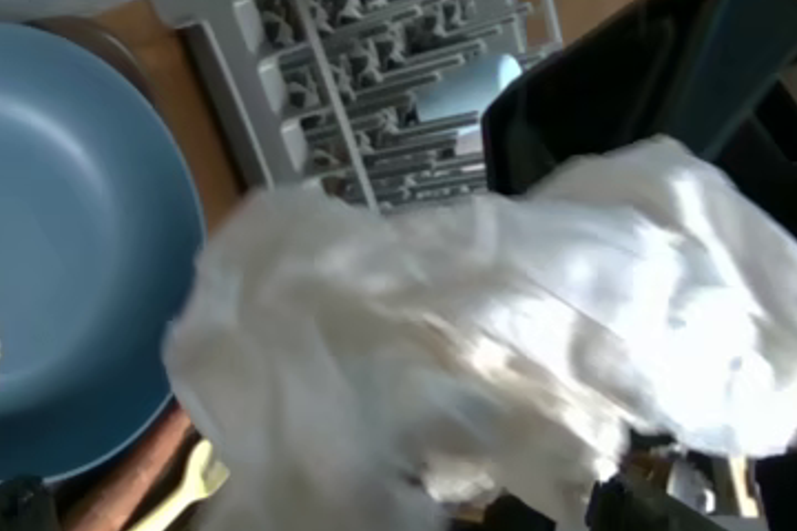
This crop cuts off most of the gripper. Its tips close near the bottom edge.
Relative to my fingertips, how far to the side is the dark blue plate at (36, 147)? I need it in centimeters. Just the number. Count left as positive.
14.4
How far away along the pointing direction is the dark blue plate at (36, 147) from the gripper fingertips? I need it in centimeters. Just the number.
28.1
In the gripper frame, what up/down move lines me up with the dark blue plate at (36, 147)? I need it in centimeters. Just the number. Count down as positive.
3.7
